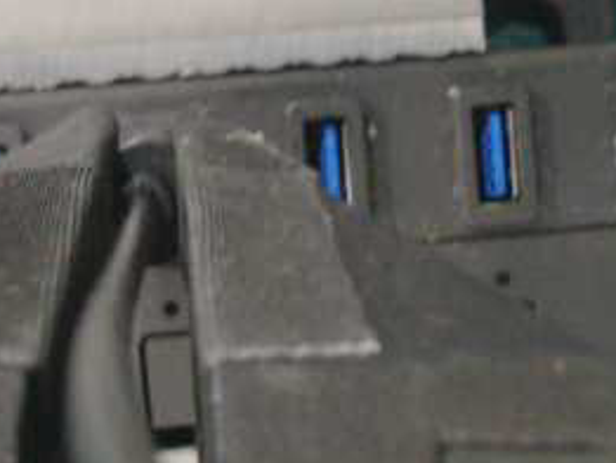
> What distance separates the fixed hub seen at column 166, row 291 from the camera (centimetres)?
19.3 cm
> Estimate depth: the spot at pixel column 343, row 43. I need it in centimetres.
19.1 cm
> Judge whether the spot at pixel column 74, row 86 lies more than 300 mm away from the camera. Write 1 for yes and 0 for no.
0
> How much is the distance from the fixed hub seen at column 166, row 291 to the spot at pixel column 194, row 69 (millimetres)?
28 mm
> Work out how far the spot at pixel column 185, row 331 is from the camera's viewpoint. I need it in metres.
0.194 m
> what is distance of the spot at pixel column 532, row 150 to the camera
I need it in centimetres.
19.3 cm
